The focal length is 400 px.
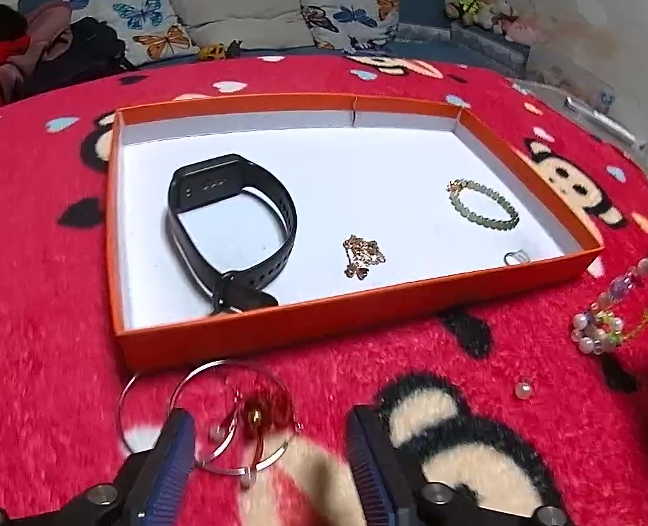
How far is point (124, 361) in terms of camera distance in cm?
15.3

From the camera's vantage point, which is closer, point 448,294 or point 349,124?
point 448,294

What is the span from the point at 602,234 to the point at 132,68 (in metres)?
1.354

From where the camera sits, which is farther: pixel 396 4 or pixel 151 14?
pixel 396 4

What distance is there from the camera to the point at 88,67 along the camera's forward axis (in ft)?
3.371

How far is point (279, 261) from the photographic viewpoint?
188 millimetres

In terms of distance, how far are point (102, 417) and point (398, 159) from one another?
0.263 meters

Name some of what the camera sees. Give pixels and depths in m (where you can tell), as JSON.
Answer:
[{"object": "pearl stud", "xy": [523, 390], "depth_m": 0.172}, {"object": "green bead bracelet", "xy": [513, 220]}, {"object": "gold ornament", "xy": [362, 256], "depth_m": 0.219}, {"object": "orange tray", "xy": [336, 308], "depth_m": 0.161}, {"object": "ring", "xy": [517, 256]}, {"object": "black watch band", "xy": [290, 230]}]

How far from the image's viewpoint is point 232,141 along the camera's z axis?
11.04 inches

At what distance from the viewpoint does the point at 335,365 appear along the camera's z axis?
170mm

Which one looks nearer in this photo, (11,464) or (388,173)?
(11,464)

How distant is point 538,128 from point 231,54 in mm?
1260

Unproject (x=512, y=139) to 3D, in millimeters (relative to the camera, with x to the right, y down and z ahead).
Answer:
(205, -136, 389)

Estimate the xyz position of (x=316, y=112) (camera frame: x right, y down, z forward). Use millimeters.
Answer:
(-3, -120, 306)

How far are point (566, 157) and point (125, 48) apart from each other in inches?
51.93

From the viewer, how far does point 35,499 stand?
10.2 cm

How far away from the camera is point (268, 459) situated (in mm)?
136

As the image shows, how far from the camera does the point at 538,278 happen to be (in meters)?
0.217
